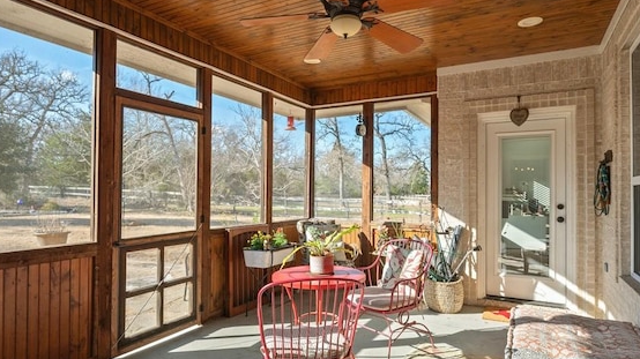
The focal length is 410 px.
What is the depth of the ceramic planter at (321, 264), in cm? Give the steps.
Edges: (309, 264), (334, 264)
True span ≈ 19.1 cm
Span in the image = 334 - 309 = 25 px
Distance = focal length · true span / span in the image = 410 · 19.1 / 25 = 313.2 cm
